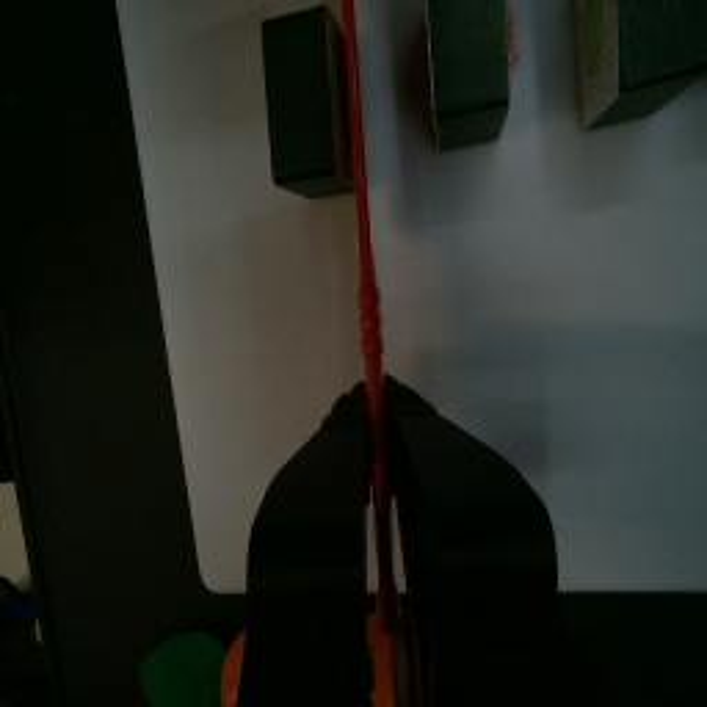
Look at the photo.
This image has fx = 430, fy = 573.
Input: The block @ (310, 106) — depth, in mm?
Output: 128
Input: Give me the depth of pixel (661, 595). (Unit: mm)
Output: 157
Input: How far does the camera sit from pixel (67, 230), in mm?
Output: 209
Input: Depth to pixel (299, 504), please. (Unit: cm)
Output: 7.9
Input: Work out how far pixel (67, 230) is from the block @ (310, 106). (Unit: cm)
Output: 15.2
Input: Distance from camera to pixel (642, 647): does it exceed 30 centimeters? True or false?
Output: False
